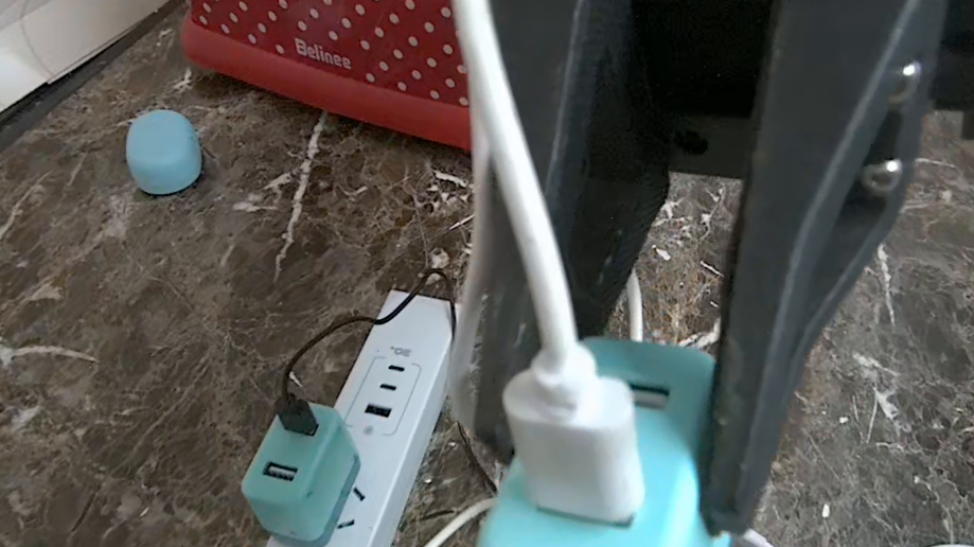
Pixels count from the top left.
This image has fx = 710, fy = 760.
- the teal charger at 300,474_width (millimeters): 40
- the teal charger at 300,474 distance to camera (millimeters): 274
